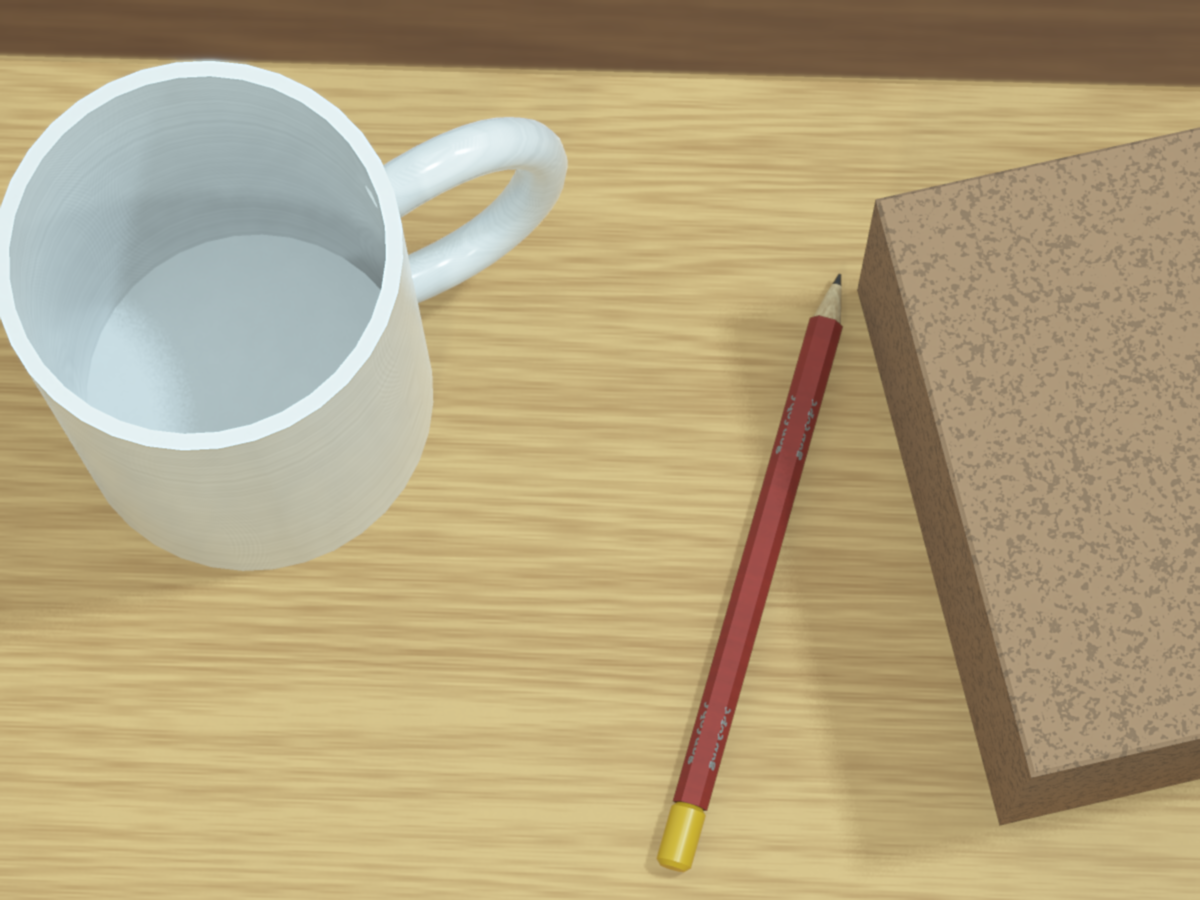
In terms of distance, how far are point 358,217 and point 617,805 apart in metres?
0.128

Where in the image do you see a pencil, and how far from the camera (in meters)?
(752, 585), 0.659 meters

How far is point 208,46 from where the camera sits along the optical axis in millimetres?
1650

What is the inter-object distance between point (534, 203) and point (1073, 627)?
0.135 meters

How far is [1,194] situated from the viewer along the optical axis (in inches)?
27.17

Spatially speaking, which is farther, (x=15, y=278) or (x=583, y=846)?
(x=583, y=846)

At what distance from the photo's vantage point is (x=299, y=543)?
0.653 m

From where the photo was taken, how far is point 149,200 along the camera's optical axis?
649 millimetres

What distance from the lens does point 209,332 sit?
677 millimetres

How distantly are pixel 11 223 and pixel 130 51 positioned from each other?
3.535 ft

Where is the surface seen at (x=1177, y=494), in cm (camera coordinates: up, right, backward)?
(-0.8, 10.8, -61.1)

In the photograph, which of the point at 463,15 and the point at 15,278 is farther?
the point at 463,15

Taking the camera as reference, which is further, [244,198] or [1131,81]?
[1131,81]

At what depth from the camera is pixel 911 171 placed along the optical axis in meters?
0.689

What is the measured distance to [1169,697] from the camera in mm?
601

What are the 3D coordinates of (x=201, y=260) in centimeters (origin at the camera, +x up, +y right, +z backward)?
(3.9, -8.3, -68.1)

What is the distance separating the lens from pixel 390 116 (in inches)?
27.32

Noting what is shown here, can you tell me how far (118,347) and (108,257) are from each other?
0.087 ft
